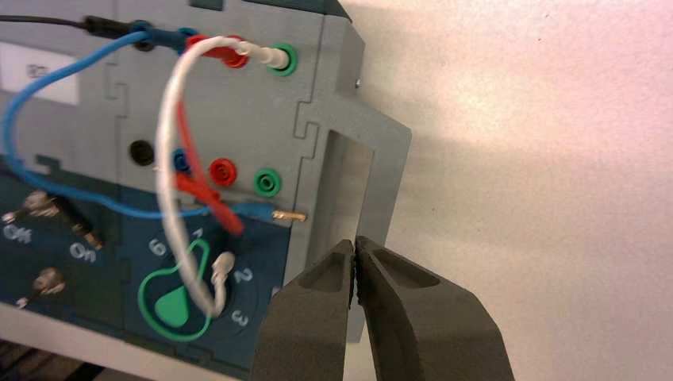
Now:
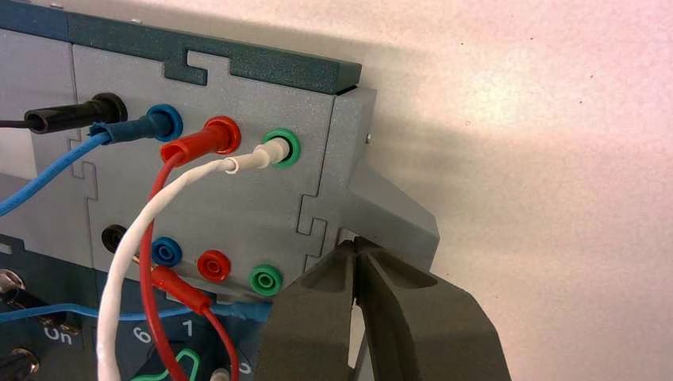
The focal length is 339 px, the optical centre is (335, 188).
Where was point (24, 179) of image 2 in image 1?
[68, 105]
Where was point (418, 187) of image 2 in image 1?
hidden
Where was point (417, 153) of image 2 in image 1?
[401, 102]
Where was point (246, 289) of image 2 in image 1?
[250, 193]
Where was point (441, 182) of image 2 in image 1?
[423, 127]
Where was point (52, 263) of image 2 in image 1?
[83, 181]
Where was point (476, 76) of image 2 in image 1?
[449, 30]
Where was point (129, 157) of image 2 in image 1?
[156, 77]
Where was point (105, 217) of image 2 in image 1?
[132, 134]
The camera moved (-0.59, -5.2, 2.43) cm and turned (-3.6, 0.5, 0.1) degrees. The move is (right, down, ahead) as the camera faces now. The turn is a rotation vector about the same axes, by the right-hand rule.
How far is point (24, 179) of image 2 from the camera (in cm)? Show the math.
Same point in image 1: (68, 105)
Lens distortion: small
Corrected for the turn = (68, 105) rotated by (3.6, -0.5, -0.1) degrees = (58, 82)
Shift in y = 82 - 179 = -97 px
Pixels from centre = 82 - 188 = -106 px
Depth = (focal length · move down - pixels from centre · move ahead) / shift = (339 · (-5.2) - (-106) · 2.43) / (-97) = (-1762.8 - (-257.58)) / (-97) = -1505.22 / (-97) = 15.5 cm
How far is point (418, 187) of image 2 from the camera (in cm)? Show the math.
Same point in image 1: hidden, so can't triangulate
Estimated depth ≈ 20.7 cm
